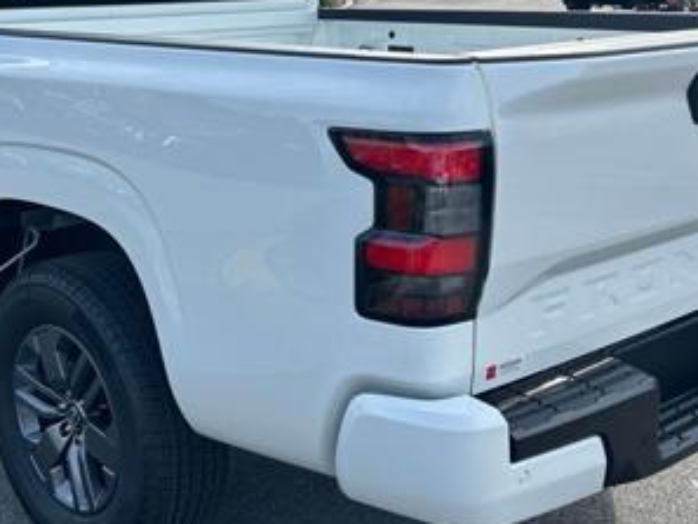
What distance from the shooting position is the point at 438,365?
2.32 meters

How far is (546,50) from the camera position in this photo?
2.45 metres

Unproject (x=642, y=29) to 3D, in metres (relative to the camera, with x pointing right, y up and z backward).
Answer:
(0.96, 0.77, -3.90)

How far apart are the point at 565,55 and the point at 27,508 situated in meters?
2.02

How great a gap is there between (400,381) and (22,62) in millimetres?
1421

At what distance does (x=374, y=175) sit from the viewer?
226 cm

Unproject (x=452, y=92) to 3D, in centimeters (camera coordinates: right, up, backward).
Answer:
(19, 32, -220)

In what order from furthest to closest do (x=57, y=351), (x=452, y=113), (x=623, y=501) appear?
(x=623, y=501)
(x=57, y=351)
(x=452, y=113)

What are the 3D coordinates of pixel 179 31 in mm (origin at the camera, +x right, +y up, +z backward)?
(-631, 858, -4294)

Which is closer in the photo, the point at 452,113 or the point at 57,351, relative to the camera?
the point at 452,113

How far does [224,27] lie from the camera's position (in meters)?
4.47

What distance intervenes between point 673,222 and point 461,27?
1.87 meters

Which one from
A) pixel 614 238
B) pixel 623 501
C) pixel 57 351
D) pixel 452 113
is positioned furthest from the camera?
pixel 623 501

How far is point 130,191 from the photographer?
8.99 ft

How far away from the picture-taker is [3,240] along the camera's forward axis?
3.52m

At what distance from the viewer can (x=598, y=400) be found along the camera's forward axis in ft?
8.31

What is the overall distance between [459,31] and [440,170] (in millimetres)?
2345

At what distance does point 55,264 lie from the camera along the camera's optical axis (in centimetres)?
308

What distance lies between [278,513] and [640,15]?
2028 mm

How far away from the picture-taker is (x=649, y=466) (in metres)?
2.66

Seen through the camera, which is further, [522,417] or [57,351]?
[57,351]

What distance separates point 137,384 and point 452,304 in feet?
3.04

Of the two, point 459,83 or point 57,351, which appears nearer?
point 459,83
